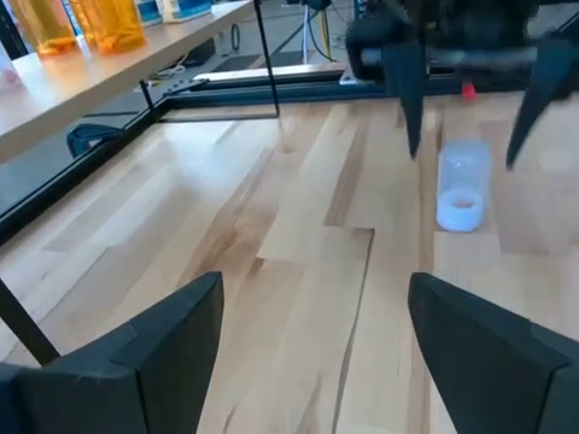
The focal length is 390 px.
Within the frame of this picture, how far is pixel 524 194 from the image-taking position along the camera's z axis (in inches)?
12.49

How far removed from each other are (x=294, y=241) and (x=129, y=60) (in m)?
0.18

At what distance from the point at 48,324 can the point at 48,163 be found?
290 mm

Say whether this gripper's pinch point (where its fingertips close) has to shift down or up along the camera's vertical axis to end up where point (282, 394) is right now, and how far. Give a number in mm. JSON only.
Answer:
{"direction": "down", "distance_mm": 78}

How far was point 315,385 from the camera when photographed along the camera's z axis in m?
0.21

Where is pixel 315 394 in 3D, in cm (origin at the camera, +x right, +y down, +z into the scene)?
(1.4, 9.6, 21.0)

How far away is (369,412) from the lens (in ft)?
0.65

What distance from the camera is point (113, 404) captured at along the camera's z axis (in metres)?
0.05

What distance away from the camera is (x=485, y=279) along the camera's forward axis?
0.26 meters

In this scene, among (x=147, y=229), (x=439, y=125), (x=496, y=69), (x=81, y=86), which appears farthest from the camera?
(x=439, y=125)

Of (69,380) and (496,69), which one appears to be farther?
(496,69)

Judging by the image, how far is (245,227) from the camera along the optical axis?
343mm

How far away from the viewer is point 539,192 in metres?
0.32

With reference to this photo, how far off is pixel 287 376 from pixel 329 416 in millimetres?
33

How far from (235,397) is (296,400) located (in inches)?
1.35

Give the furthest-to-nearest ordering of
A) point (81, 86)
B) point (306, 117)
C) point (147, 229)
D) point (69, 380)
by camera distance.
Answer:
point (306, 117) > point (147, 229) > point (81, 86) > point (69, 380)

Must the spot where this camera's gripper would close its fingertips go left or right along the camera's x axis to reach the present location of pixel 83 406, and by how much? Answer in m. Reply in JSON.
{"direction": "left", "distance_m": 0.032}

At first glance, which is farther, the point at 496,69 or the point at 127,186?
the point at 127,186

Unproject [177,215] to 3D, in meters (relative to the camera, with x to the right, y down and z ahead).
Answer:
(-0.108, -0.002, 0.375)

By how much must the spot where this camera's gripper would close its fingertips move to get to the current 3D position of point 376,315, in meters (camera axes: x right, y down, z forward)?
(0.047, 0.042, 0.136)

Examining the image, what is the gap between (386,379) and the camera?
0.21 metres

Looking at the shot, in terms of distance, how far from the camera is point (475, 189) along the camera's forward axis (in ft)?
0.90

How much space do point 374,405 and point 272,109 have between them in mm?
440

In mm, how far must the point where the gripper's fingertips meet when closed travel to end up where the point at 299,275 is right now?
177

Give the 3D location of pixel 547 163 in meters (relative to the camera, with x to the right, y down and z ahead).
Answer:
(0.227, -0.047, 0.347)

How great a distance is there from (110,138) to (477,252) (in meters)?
0.47
